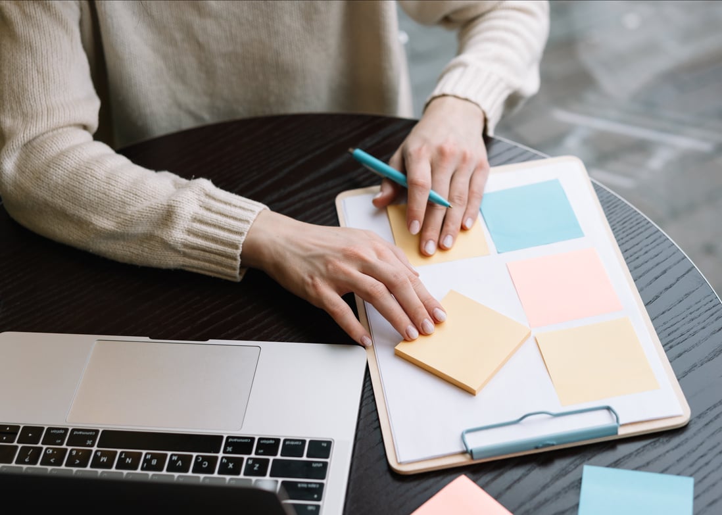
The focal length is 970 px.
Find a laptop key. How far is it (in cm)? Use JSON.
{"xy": [160, 441], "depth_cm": 74.0}
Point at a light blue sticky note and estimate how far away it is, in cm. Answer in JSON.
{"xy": [634, 492], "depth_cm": 68.3}
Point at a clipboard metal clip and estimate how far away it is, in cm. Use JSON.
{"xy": [542, 438], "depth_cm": 70.6}
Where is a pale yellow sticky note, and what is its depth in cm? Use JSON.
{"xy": [466, 343], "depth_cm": 77.2}
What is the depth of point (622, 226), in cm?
85.2
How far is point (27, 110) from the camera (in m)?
0.910
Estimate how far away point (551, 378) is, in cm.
74.5
